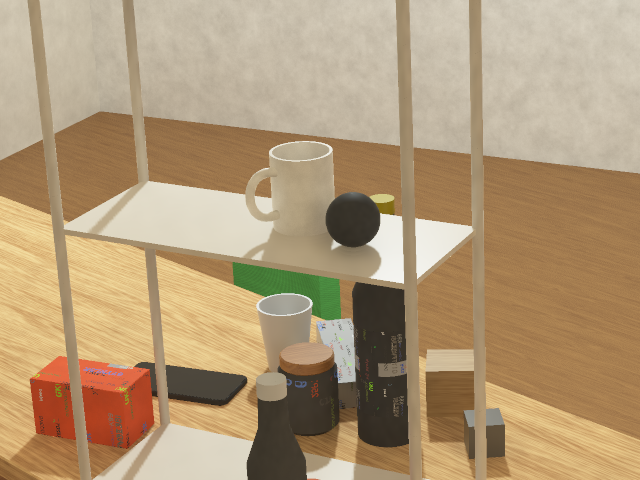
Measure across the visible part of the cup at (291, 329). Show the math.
Real span ≈ 6.4 cm
Edge pixels: (262, 336), (310, 326)
Span in the image = √((310 - 262)² + (336 - 326)²) = 49 px
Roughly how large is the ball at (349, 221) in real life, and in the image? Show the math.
Real span ≈ 5.5 cm
Edge pixels: (333, 238), (371, 200)
Span in the image = √((371 - 333)² + (238 - 200)²) = 54 px
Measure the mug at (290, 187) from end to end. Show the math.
Real span ≈ 10.3 cm
Edge pixels: (290, 142), (290, 235)
Span in the image = 235 - 142 = 93 px
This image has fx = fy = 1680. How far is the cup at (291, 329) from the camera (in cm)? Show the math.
Distance from the camera = focal length × real span / span in the image = 1680 × 6.4 / 49 = 219.4 cm
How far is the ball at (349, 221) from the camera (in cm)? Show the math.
Distance from the camera = focal length × real span / span in the image = 1680 × 5.5 / 54 = 171.1 cm
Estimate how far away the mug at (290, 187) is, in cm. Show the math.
Distance from the camera = focal length × real span / span in the image = 1680 × 10.3 / 93 = 186.1 cm
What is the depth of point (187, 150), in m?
5.776
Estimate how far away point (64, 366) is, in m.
2.070
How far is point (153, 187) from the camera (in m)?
1.929
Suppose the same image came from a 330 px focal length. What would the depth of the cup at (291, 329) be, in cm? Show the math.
Distance from the camera = focal length × real span / span in the image = 330 × 6.4 / 49 = 43.1 cm
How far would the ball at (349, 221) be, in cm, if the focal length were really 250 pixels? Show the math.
Distance from the camera = focal length × real span / span in the image = 250 × 5.5 / 54 = 25.5 cm
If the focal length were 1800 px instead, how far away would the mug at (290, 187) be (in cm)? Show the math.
Distance from the camera = focal length × real span / span in the image = 1800 × 10.3 / 93 = 199.4 cm
